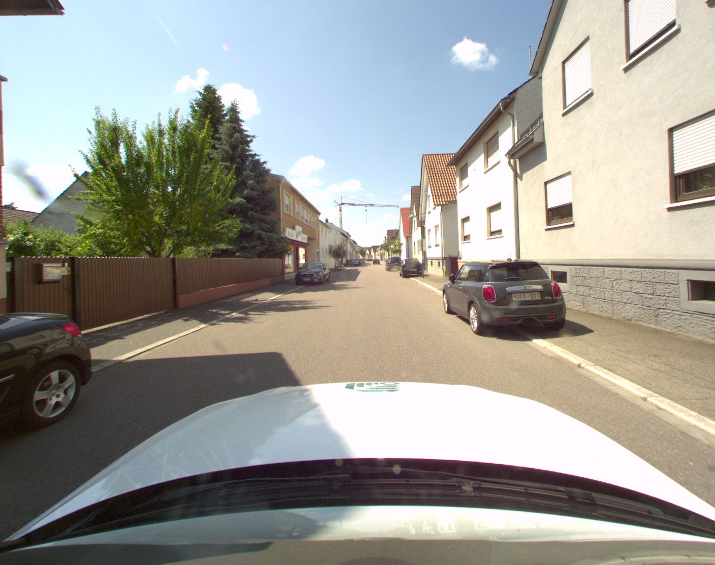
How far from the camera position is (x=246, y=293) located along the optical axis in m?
15.9

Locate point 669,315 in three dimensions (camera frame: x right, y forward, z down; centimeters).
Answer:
(547, 576, 57)

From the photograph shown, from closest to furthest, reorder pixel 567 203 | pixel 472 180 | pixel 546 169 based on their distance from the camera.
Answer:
pixel 567 203 < pixel 546 169 < pixel 472 180

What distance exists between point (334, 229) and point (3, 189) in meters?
58.8

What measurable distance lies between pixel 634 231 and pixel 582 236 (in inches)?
62.7

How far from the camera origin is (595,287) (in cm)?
756

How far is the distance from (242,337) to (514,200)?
9717 mm

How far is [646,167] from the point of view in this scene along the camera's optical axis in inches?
235

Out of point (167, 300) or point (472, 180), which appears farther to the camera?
point (472, 180)

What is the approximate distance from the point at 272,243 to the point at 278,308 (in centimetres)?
865

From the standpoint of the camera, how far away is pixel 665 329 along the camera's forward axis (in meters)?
5.83

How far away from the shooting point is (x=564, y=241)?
8722mm

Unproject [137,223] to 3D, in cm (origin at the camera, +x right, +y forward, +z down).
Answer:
(-747, 1143, -200)

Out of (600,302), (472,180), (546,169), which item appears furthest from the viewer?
(472,180)

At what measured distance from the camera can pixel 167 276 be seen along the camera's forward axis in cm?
1080

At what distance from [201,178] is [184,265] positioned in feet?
10.5

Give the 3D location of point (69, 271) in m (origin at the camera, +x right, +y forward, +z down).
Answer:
(-6.09, 7.25, -0.24)

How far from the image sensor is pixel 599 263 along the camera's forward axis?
735cm

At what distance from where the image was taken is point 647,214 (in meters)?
6.02

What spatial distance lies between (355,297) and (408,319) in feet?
16.3

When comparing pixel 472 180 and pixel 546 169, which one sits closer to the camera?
pixel 546 169

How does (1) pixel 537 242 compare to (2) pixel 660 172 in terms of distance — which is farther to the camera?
(1) pixel 537 242

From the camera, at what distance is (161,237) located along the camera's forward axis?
37.7 ft
